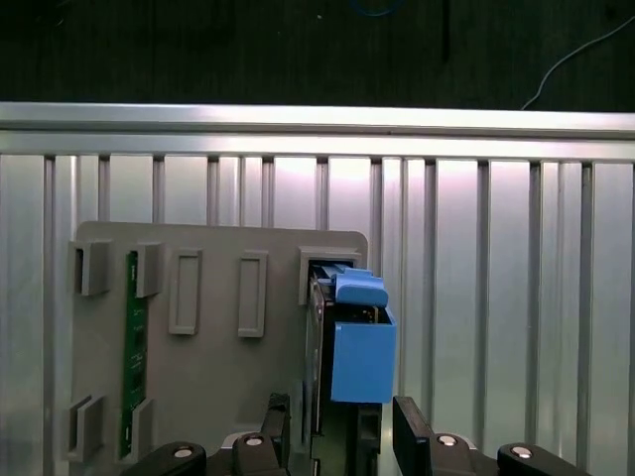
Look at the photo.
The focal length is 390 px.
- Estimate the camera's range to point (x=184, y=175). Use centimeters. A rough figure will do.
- 28cm
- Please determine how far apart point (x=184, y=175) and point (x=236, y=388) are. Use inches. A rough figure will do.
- 6in
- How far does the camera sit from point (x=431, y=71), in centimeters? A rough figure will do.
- 110cm
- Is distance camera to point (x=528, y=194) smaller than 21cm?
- no
